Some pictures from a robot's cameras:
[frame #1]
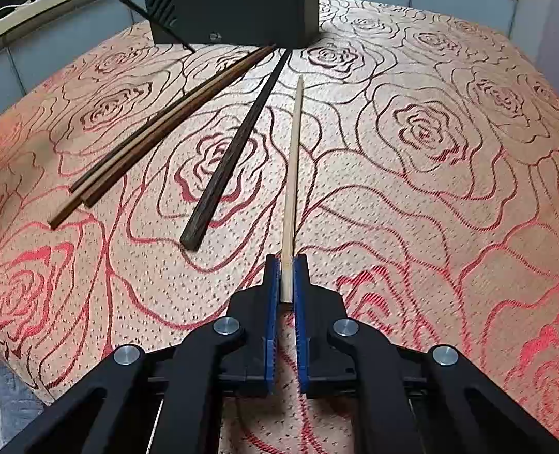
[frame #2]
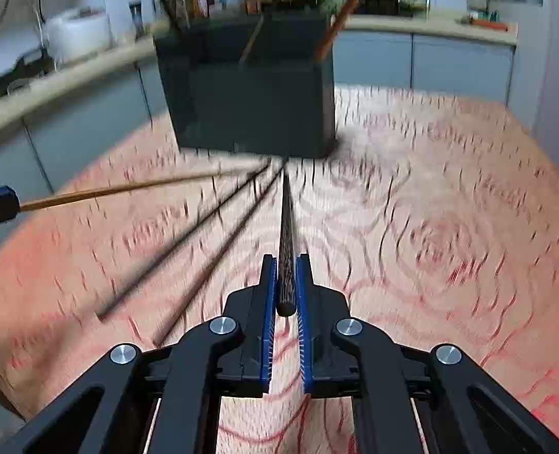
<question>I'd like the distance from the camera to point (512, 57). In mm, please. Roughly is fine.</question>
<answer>768 millimetres.</answer>
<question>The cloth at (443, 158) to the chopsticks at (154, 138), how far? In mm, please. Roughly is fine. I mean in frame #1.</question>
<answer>190 millimetres.</answer>
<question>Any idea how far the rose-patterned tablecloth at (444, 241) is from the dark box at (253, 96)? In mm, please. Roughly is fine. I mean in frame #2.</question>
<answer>245 millimetres.</answer>
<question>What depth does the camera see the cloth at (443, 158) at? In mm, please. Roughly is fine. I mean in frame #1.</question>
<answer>179 millimetres.</answer>
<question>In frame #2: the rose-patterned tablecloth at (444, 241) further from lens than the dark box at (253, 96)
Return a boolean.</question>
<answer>False</answer>
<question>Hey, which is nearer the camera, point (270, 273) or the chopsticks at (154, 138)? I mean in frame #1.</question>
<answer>Point (270, 273).</answer>
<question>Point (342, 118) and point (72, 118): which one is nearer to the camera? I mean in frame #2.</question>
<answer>Point (342, 118).</answer>
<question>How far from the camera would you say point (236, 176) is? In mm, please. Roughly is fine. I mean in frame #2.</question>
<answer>353 millimetres.</answer>
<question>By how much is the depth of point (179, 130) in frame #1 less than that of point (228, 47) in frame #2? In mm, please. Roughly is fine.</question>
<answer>130 millimetres.</answer>
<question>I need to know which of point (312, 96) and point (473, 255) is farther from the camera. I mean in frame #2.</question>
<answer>Point (312, 96).</answer>
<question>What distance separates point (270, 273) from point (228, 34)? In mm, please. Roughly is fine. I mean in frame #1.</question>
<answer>305 millimetres.</answer>
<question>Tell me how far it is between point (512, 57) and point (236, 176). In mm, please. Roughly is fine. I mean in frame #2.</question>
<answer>1083 millimetres.</answer>
